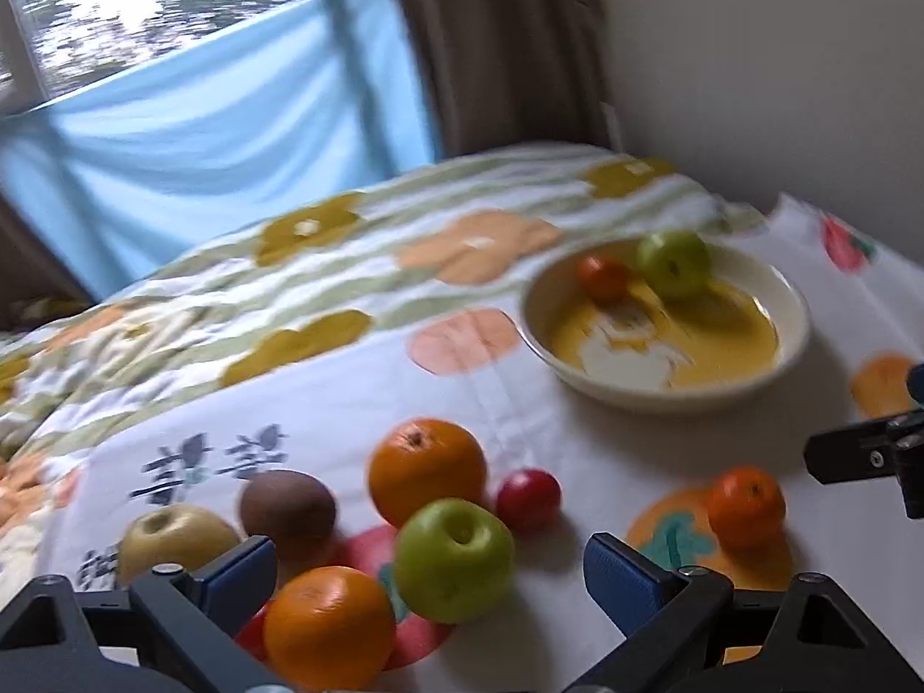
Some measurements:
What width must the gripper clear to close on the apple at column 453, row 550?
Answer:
49 millimeters
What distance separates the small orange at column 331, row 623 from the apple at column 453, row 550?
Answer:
57 millimeters
